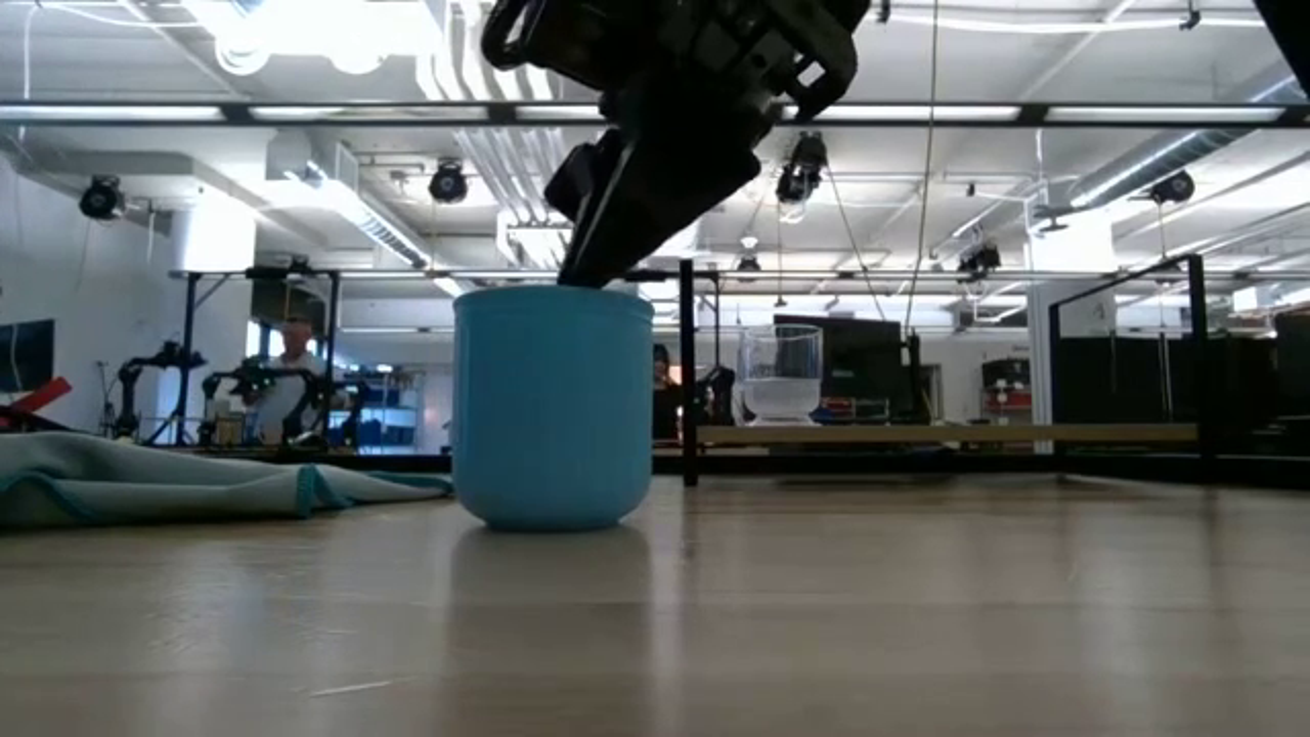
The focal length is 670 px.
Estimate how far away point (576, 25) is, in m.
0.27
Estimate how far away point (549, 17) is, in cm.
27.0
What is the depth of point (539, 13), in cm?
26.9
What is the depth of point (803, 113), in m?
0.23
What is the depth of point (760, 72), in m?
0.25
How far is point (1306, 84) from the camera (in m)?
0.38
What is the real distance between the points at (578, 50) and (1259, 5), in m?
0.40
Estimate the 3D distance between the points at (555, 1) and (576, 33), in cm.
1.7
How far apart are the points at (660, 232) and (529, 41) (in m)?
0.11
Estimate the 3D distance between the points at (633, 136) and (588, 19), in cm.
5.9
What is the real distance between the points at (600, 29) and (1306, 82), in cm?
41.0
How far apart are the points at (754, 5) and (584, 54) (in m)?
0.10
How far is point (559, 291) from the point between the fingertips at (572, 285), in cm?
1.1
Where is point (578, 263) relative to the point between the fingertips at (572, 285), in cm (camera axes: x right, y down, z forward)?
0.4, -0.7, -1.4
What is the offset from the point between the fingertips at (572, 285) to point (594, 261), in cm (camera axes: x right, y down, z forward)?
1.0, -0.8, -1.2
